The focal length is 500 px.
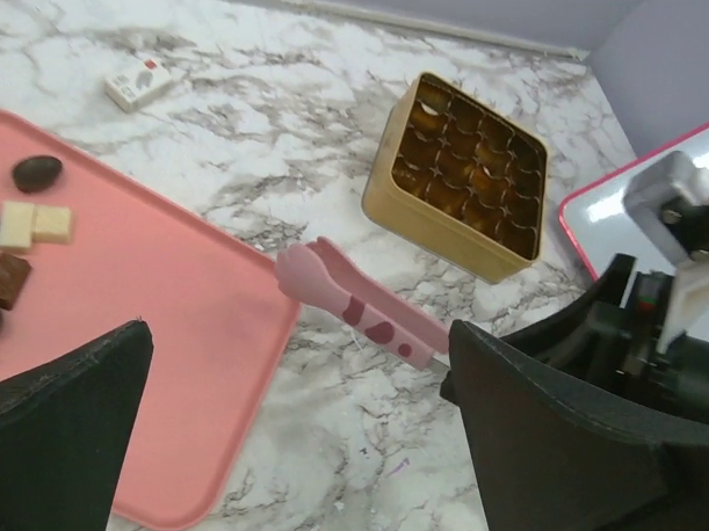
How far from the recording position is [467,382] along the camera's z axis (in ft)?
0.439

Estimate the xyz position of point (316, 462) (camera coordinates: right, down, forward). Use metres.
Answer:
(-0.030, 0.154, 0.390)

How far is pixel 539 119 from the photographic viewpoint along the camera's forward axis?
0.729 m

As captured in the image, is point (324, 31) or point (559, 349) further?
point (324, 31)

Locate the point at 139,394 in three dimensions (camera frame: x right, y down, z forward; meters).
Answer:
(-0.060, 0.036, 0.136)

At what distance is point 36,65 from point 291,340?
32.6 cm

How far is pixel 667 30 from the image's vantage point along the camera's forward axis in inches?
31.44

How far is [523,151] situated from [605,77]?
415mm

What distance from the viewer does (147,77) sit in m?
0.446

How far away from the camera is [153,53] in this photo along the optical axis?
1.569 ft

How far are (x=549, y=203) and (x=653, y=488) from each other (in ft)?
2.112

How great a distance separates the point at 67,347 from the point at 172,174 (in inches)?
6.79

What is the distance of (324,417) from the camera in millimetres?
408

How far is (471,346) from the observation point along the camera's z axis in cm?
13.0

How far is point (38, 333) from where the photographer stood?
0.335m

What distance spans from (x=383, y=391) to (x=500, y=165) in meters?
0.292

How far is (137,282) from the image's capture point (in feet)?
1.249

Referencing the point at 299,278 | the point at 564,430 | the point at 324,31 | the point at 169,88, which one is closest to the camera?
the point at 564,430

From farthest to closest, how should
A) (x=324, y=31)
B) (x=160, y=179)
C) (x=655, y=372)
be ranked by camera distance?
1. (x=324, y=31)
2. (x=160, y=179)
3. (x=655, y=372)

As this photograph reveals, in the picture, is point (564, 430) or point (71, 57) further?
point (71, 57)

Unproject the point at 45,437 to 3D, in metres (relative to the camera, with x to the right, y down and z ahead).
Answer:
(-0.056, 0.032, 0.088)

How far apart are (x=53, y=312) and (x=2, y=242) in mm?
59

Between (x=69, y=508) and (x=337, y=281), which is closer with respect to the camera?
(x=69, y=508)
